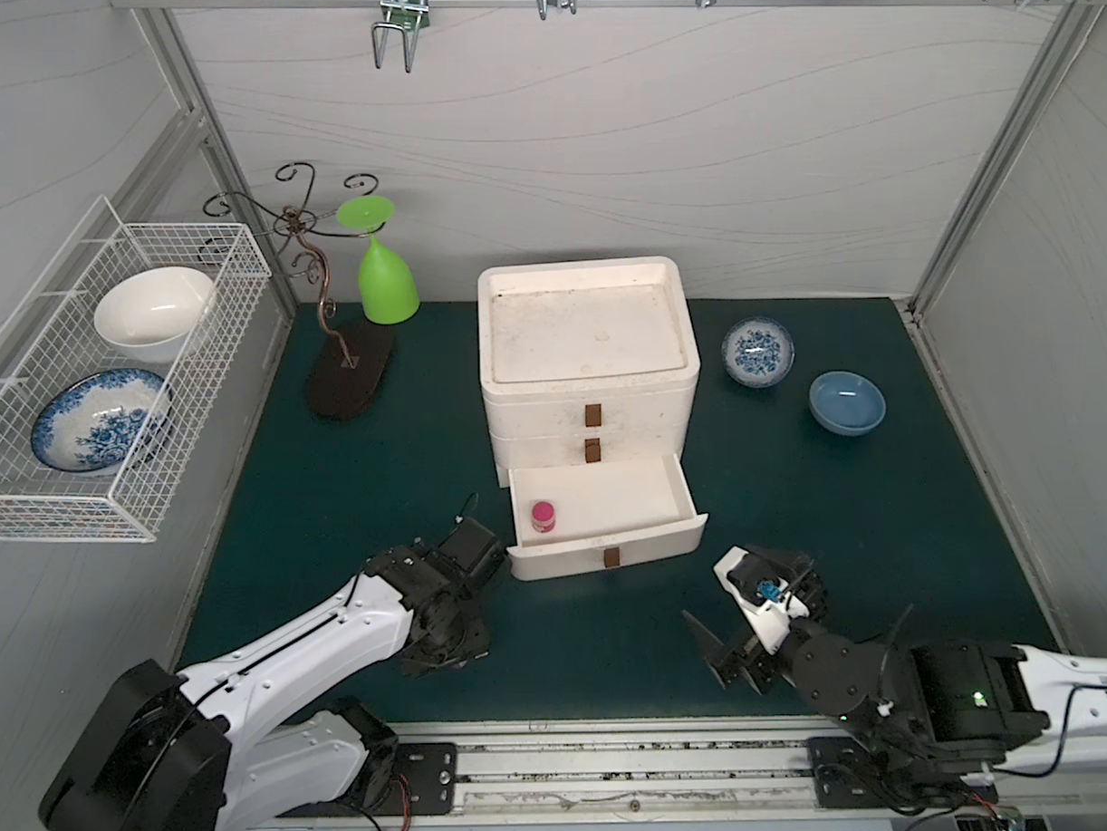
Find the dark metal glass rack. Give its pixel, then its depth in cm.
(339, 384), 110.1 cm
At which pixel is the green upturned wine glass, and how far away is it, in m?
(387, 293), 0.945 m
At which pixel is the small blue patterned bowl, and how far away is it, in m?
(759, 352), 1.138 m
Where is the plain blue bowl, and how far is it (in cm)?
(850, 403), 107.6 cm
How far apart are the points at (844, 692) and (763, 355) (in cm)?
71.7
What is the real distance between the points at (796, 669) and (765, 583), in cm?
7.2
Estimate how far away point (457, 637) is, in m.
0.702
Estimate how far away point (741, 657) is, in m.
0.593
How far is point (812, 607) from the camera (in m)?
0.607
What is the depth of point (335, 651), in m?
0.518
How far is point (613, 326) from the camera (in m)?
0.881
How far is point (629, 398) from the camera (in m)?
0.825
